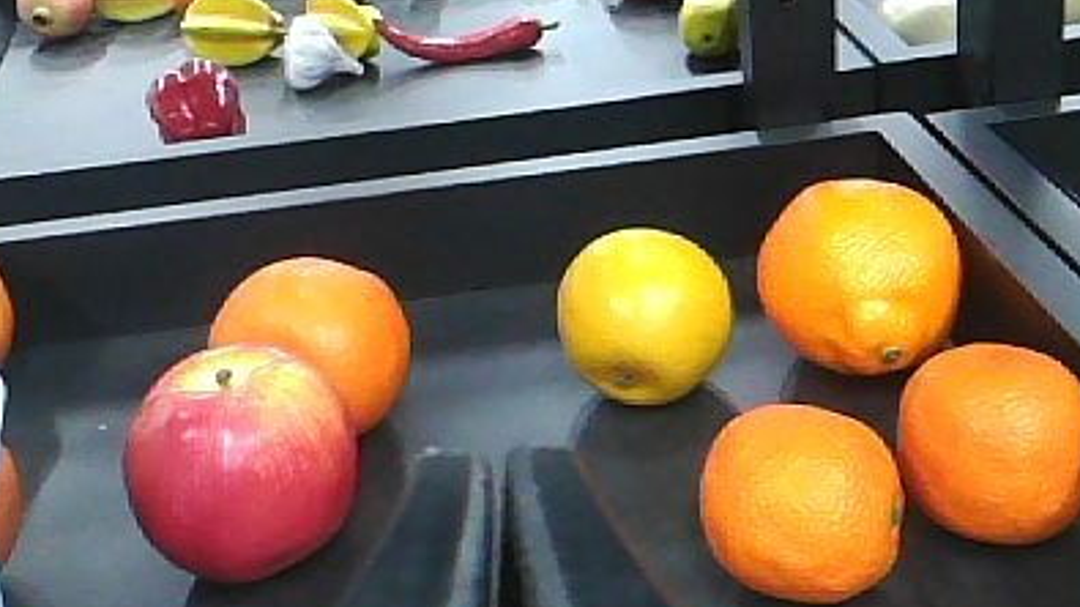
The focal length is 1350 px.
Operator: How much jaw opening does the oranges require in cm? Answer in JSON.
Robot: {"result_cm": 7.2}
